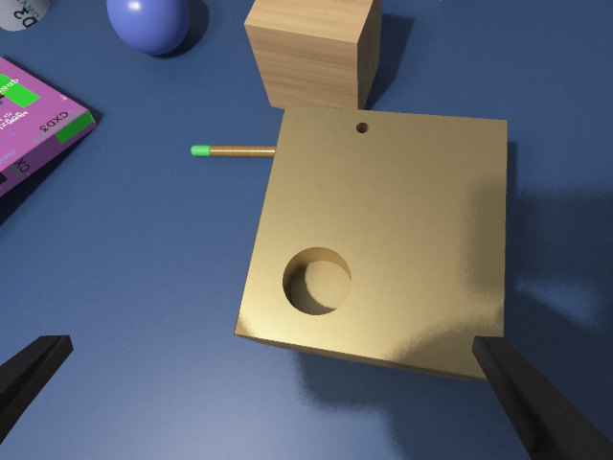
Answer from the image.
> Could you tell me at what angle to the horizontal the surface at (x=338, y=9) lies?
0 degrees
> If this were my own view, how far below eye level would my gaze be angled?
69 degrees
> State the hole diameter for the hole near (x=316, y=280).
3.0 centimetres
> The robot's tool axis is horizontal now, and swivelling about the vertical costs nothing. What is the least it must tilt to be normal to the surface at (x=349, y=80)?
0 degrees
